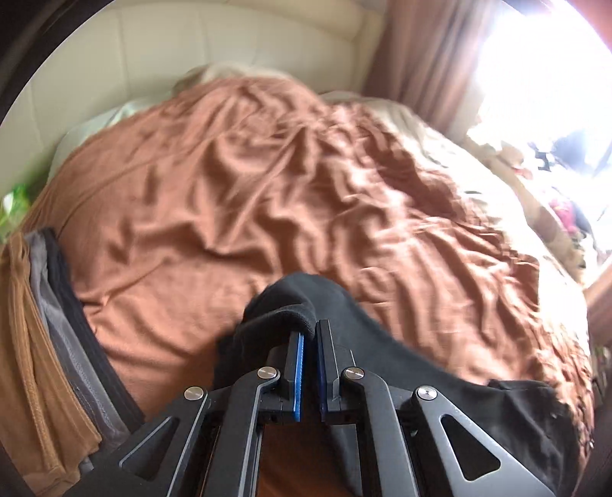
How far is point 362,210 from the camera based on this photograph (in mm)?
362

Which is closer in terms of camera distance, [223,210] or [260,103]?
[223,210]

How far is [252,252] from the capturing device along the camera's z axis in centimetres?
29.4

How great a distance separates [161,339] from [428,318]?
33.5cm

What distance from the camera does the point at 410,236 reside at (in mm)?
399

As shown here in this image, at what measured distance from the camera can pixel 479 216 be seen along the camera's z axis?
499 millimetres

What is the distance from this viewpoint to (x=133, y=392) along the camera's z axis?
147mm

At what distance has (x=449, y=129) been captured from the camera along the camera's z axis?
3.178 feet

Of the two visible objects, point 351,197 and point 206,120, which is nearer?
point 206,120

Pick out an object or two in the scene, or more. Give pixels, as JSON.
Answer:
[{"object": "cream padded headboard", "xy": [191, 49]}]

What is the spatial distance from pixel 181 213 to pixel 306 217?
0.572 feet

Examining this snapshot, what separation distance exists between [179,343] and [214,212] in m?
0.164

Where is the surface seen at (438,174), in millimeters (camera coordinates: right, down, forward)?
(330, -192, 507)

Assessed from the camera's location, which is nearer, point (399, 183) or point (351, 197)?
point (351, 197)

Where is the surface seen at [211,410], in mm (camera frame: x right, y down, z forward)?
(-31, 52, 59)

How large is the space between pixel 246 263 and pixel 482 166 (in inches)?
39.02

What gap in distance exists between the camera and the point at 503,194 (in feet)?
2.038

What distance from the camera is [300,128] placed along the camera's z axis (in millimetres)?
357
